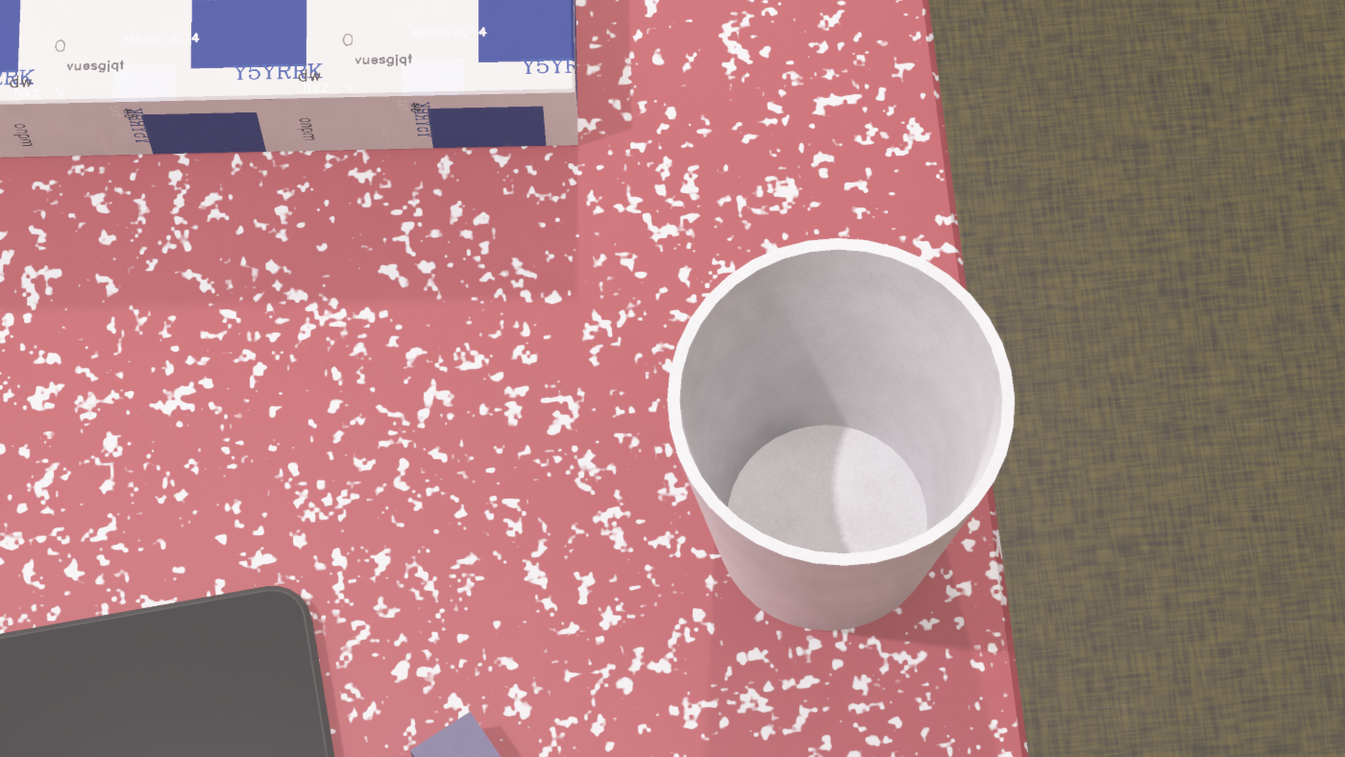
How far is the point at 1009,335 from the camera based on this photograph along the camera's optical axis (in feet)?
6.823

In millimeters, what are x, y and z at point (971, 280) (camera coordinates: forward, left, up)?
(2090, -158, 51)

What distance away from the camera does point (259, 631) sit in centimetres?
105.3

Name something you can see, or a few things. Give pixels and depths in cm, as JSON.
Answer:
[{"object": "cup", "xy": [838, 425], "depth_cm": 107.7}]

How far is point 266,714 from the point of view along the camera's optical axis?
1045 mm

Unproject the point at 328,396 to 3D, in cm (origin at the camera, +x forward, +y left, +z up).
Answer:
(108.4, 9.4, -0.5)

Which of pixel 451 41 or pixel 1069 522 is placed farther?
pixel 1069 522

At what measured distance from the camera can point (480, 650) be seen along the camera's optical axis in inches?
41.72

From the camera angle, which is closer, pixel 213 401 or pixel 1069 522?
pixel 213 401

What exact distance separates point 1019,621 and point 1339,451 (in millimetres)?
192

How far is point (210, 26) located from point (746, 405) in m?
0.182

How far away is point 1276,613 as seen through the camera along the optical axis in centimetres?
202.8

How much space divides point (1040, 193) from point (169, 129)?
106.9 centimetres

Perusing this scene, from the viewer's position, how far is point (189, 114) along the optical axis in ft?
3.554

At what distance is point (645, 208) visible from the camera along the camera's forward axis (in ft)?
3.619

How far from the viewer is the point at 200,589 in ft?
3.496

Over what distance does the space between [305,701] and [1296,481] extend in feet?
3.577

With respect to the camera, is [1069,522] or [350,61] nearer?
[350,61]
